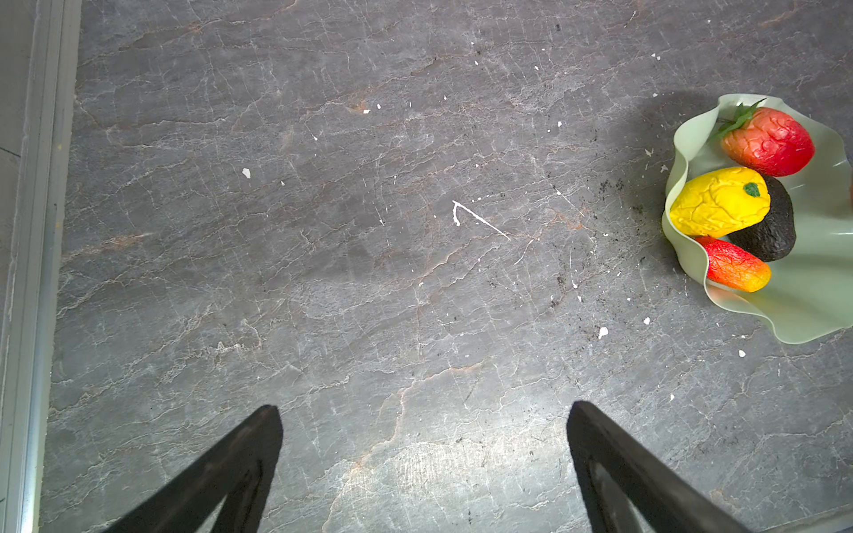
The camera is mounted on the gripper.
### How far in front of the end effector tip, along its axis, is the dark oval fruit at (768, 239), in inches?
Roughly 8.5 inches ahead of the tips.

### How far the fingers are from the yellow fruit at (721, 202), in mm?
354 millimeters.

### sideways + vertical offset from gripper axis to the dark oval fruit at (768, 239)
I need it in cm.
It's 35.7 centimeters to the right and 3.7 centimeters down in the gripper's frame.

